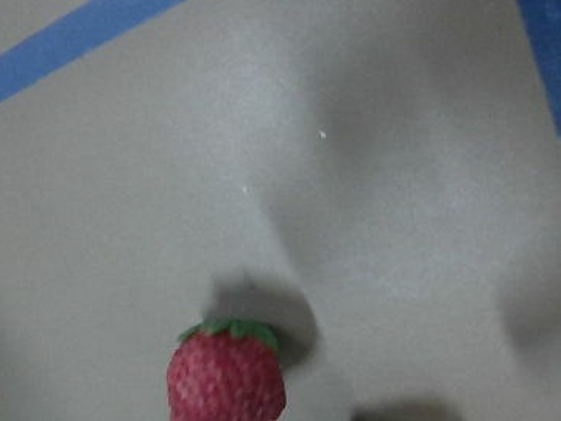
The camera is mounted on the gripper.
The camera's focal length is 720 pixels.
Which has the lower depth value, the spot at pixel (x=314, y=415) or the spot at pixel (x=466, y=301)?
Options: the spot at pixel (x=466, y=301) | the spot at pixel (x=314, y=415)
the spot at pixel (x=466, y=301)

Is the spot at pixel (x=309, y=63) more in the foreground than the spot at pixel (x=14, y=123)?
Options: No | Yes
Yes

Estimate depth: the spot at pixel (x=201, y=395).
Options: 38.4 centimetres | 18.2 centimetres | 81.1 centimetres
18.2 centimetres

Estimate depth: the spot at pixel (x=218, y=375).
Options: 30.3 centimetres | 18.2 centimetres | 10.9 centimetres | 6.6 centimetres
18.2 centimetres

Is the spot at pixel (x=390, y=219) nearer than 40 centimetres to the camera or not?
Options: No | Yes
Yes

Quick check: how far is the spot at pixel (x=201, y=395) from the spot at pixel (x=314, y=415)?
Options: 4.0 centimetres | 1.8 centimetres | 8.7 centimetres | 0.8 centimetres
4.0 centimetres

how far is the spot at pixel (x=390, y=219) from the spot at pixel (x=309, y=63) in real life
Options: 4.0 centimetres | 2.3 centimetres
4.0 centimetres

